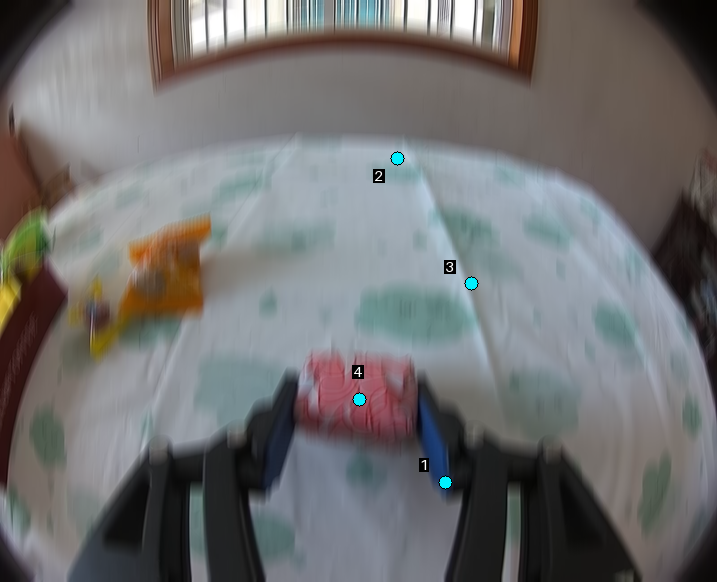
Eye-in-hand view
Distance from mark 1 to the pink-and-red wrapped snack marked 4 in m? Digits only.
0.045
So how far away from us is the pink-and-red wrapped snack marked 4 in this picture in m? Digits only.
0.098
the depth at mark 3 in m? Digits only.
0.174
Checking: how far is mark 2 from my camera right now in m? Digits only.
0.325
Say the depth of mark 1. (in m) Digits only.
0.064
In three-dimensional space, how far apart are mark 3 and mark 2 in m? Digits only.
0.239
